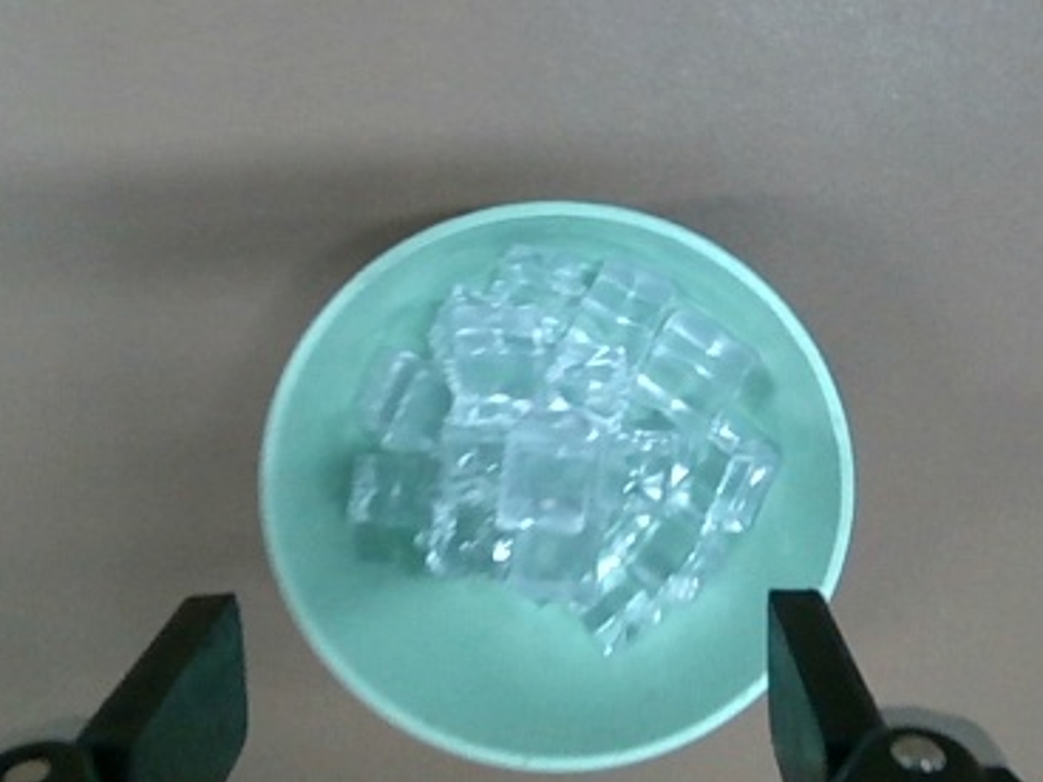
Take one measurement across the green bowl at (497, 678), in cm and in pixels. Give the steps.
Real size ≈ 13.5 cm
Opposite edges: (389, 720), (717, 248)
Size in pixels = √((717 - 389)² + (720 - 248)²) = 575 px
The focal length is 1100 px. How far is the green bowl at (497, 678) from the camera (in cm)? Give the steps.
Distance = focal length × real size / size in pixels = 1100 × 13.5 / 575 = 25.8 cm
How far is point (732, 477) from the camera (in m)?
0.28
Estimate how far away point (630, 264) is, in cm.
26.3
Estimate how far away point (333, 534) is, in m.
0.27
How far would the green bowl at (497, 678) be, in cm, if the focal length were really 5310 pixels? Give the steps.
Distance = focal length × real size / size in pixels = 5310 × 13.5 / 575 = 124.7 cm
